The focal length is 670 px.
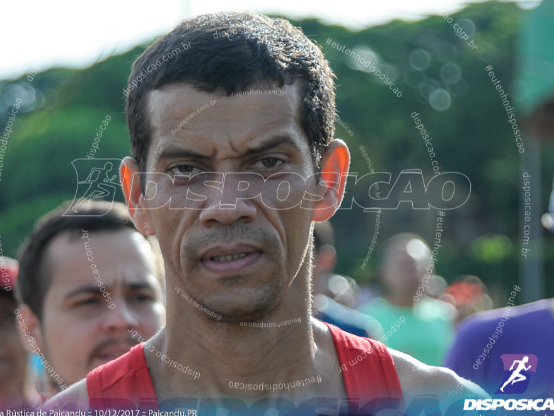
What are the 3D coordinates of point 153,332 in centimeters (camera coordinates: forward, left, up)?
(250, 46, -47)

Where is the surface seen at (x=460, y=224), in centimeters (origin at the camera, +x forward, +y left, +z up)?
(1190, -326, -29)

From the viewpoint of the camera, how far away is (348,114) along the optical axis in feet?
11.1

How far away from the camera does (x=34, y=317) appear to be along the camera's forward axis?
259cm

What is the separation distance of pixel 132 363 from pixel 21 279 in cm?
109

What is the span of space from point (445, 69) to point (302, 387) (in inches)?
85.7

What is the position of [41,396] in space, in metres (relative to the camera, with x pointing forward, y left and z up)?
(2.83, 1.01, -0.81)

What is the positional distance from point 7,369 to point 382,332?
2.17 m

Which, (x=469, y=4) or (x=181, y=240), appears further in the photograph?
(x=469, y=4)

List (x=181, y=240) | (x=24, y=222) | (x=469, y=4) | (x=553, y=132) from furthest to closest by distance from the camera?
(x=553, y=132), (x=24, y=222), (x=469, y=4), (x=181, y=240)

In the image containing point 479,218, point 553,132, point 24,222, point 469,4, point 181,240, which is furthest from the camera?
point 479,218

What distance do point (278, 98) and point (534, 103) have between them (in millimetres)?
3149

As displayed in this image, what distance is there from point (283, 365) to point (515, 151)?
10.9 ft

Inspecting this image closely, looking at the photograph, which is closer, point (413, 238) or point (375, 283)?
point (413, 238)

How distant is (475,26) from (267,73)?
56.3 inches

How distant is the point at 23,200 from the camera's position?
3.42 m

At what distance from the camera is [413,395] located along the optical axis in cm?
182

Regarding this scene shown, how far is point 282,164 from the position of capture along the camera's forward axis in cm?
173

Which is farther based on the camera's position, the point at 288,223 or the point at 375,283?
the point at 375,283

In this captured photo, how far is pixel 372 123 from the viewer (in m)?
3.19

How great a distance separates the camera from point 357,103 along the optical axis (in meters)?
3.42

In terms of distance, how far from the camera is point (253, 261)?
166cm

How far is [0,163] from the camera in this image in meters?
2.31
